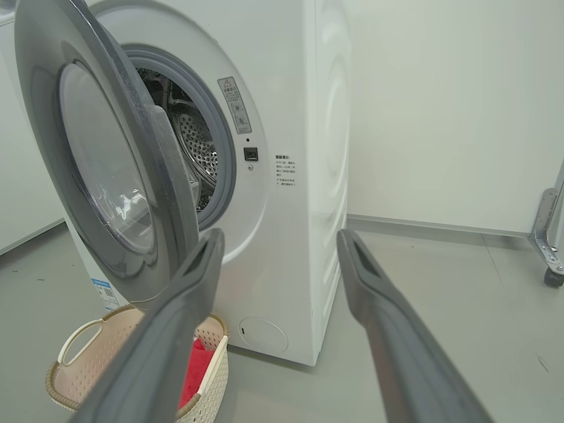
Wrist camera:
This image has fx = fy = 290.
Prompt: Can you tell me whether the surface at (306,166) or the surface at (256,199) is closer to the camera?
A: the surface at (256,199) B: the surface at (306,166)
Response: B

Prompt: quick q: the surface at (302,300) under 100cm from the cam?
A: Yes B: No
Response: A

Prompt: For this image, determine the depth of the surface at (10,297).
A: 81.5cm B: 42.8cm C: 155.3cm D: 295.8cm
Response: A

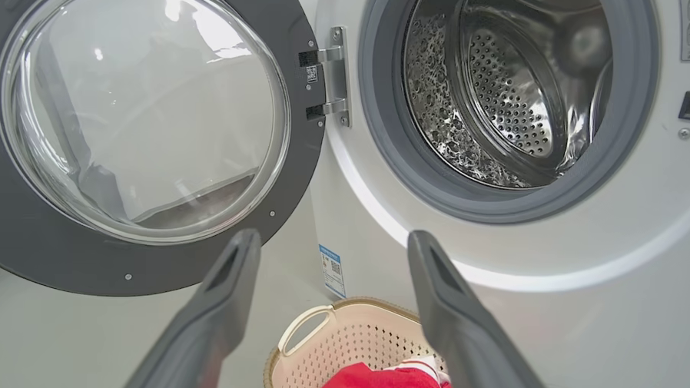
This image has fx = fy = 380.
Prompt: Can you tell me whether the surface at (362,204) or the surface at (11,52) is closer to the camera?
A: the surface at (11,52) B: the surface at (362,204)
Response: A

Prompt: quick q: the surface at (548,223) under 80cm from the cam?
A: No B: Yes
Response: B

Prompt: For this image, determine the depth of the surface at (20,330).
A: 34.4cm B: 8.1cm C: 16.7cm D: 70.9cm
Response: D

